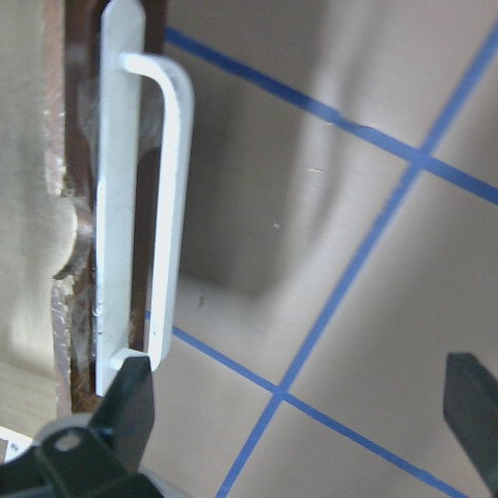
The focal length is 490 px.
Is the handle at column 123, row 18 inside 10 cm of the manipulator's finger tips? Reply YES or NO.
NO.
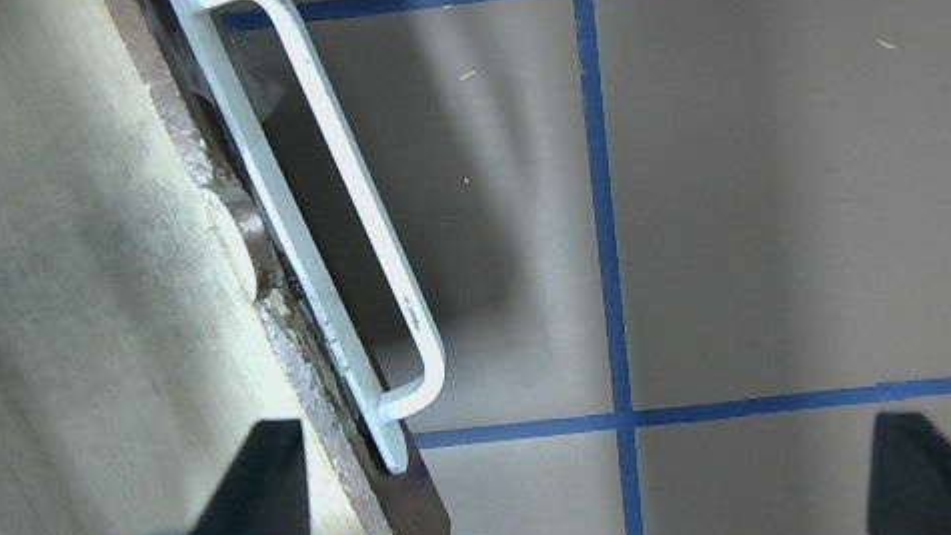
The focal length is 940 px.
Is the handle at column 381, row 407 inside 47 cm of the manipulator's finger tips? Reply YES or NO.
YES.
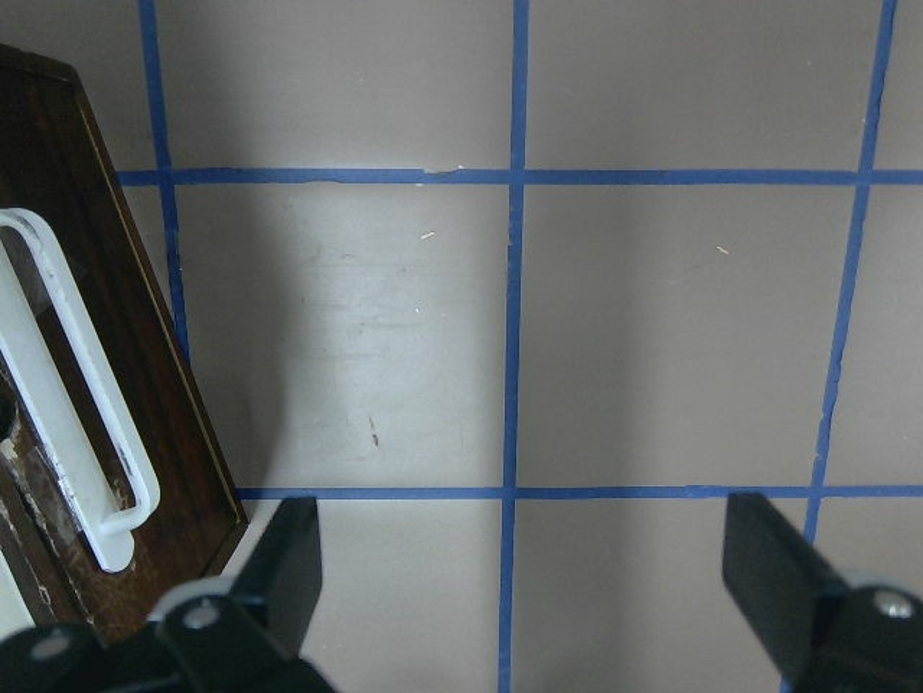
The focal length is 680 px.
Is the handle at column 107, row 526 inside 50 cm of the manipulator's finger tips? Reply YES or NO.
YES.
